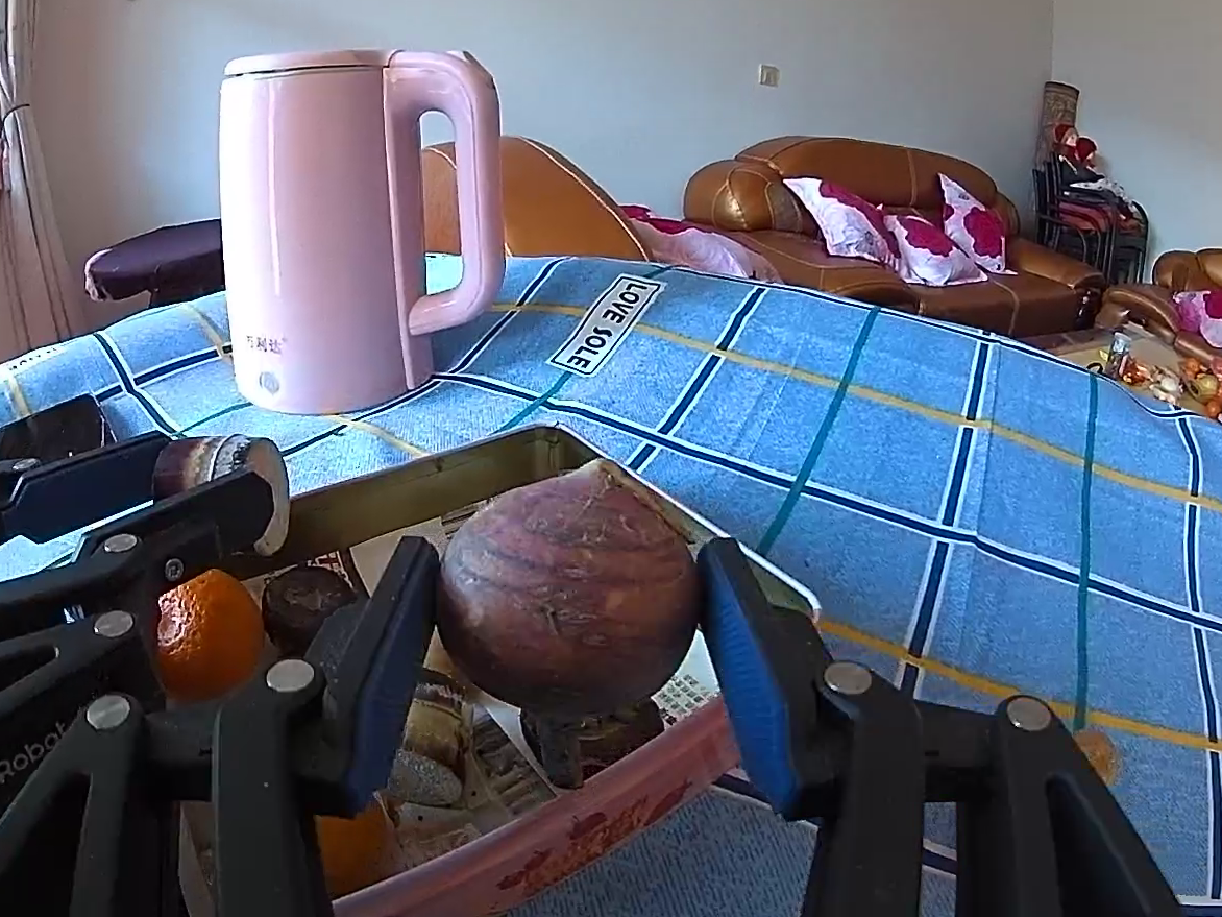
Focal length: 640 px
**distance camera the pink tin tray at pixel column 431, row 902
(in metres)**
0.101m

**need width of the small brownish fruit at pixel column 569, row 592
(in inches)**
1.8in

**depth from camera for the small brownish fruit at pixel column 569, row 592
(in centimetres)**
10.2cm

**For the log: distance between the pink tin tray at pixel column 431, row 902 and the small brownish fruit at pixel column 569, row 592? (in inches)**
3.2in

